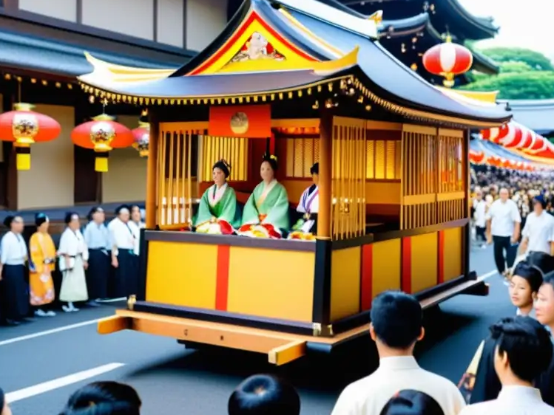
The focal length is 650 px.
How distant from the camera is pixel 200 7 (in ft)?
48.2

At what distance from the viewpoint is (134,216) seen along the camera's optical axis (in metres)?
11.4

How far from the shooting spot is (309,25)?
752cm

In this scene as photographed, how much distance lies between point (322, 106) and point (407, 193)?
7.12 feet

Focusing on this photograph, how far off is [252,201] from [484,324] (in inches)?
162

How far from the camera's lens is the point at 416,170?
8121mm

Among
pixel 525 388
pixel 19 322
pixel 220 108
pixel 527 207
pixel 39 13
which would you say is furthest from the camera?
pixel 527 207

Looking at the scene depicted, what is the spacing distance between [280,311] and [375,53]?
3991 mm

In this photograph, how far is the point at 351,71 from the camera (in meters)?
5.67

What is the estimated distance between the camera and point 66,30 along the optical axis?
11.4 metres

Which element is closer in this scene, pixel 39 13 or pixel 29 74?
pixel 29 74

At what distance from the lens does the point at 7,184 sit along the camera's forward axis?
10.4 m

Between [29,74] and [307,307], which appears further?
[29,74]

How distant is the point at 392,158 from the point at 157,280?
138 inches

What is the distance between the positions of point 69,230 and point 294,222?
403cm

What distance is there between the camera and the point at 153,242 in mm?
7233

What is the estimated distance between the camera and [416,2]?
20.7 m

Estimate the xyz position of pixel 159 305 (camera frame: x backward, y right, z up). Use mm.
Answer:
(-7058, -1243, -1036)

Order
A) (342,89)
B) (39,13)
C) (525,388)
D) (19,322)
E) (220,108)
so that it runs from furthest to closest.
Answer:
(39,13) > (19,322) > (220,108) > (342,89) > (525,388)

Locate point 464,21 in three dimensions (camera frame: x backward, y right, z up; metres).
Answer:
(-24.36, 7.15, 7.13)

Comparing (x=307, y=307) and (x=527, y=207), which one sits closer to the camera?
(x=307, y=307)

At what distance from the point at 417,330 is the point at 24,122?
7.21m

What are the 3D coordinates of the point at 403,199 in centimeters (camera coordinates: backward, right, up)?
(-769, 150, 9)
